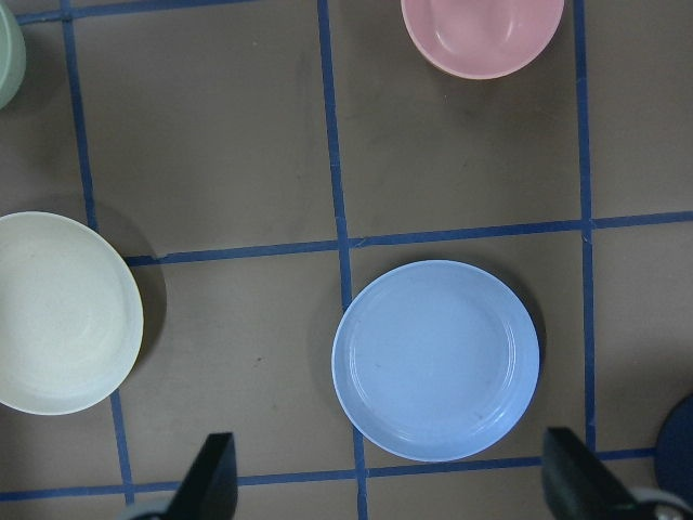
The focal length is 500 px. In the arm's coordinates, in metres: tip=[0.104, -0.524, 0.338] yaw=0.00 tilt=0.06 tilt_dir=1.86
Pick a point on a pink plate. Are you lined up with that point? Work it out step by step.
Pink plate: pixel (472, 38)
Where the gripper would land: (368, 302)
Offset right in the picture ≈ 0.099 m
Offset up in the picture ≈ 0.242 m
Picture right, in the arm's axes = (cos(yaw), sin(yaw)) = (cos(0.00), sin(0.00)) = (1.000, 0.000)
Picture up, in the arm's axes = (-sin(yaw), cos(yaw)) = (0.000, 1.000)
Move = offset right × picture right + offset up × picture up = 0.099 × (1.000, 0.000) + 0.242 × (0.000, 1.000) = (0.099, 0.242) m
New position = tip + move = (0.104, -0.524) + (0.099, 0.242) = (0.203, -0.282) m
Distance to move = √(0.099² + 0.242²) = 0.261 m
Lined up (within 0.02 m)? 0.261 ≥ 0.02, so no
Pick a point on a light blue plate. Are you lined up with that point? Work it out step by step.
Light blue plate: pixel (436, 349)
Where the gripper would land: (368, 302)
Offset right in the picture ≈ 0.067 m
Offset up in the picture ≈ -0.049 m
Picture right, in the arm's axes = (cos(yaw), sin(yaw)) = (cos(0.00), sin(0.00)) = (1.000, 0.000)
Picture up, in the arm's axes = (-sin(yaw), cos(yaw)) = (0.000, 1.000)
Move = offset right × picture right + offset up × picture up = 0.067 × (1.000, 0.000) + (-0.049) × (0.000, 1.000) = (0.067, -0.049) m
New position = tip + move = (0.104, -0.524) + (0.067, -0.049) = (0.171, -0.573) m
Distance to move = √(0.067² + (-0.049)²) = 0.083 m
Lined up (within 0.02 m)? 0.083 ≥ 0.02, so no
